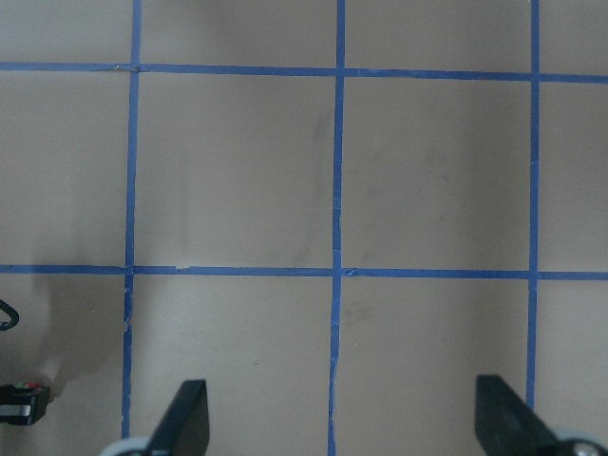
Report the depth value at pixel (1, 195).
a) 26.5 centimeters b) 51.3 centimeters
b
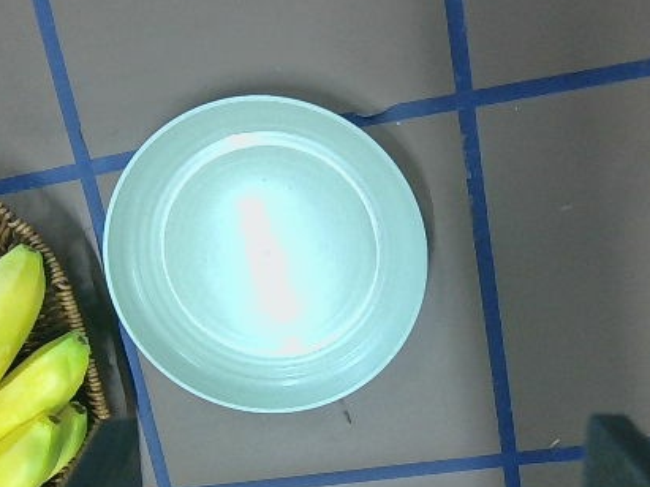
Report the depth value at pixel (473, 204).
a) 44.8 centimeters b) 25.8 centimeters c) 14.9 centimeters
a
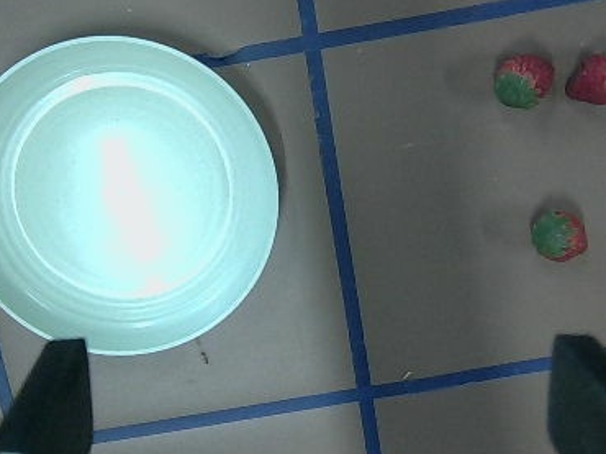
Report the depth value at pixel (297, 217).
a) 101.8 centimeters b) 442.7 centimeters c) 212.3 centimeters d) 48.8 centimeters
d
